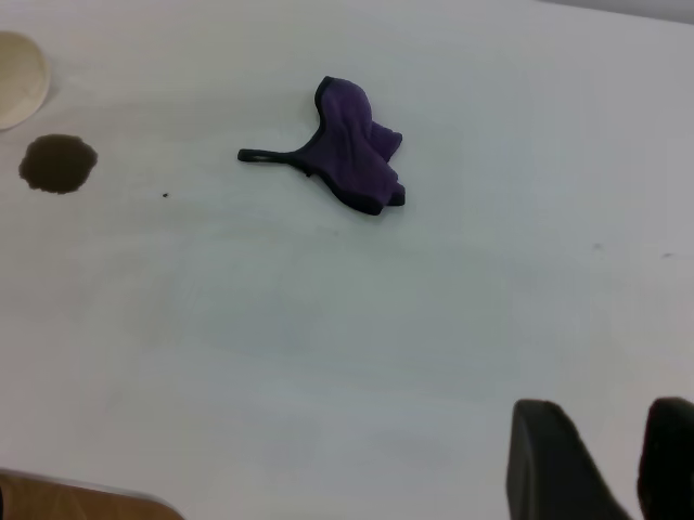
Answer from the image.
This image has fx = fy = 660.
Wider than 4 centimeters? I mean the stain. Yes
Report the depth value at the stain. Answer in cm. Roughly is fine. 59 centimeters
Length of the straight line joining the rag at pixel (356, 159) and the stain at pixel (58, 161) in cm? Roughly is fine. 26 centimeters
